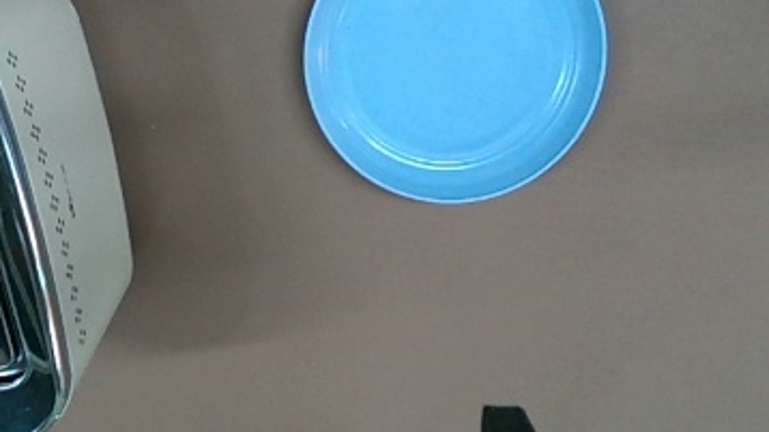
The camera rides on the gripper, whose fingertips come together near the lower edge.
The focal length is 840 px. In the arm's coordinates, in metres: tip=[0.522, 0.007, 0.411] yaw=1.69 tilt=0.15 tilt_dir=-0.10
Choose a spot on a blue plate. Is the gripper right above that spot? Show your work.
Blue plate: at (454, 37)
Spot straight below the gripper: (297, 55)
Gap right in the image ≈ 0.105 m
Gap up in the image ≈ 0.013 m
Image right, in the arm's axes = (cos(yaw), sin(yaw)) = (cos(1.69), sin(1.69)) = (-0.119, 0.993)
Image up, in the arm's axes = (-sin(yaw), cos(yaw)) = (-0.993, -0.119)
Move = gap right × image right + gap up × image up = 0.105 × (-0.119, 0.993) + 0.013 × (-0.993, -0.119) = (-0.025, 0.103) m
Target = tip + move = (0.522, 0.007) + (-0.025, 0.103) = (0.497, 0.110) m
Length of the move = √((-0.025)² + 0.103²) = 0.106 m
Lined up (within 0.02 m)? 0.106 ≥ 0.02, so no
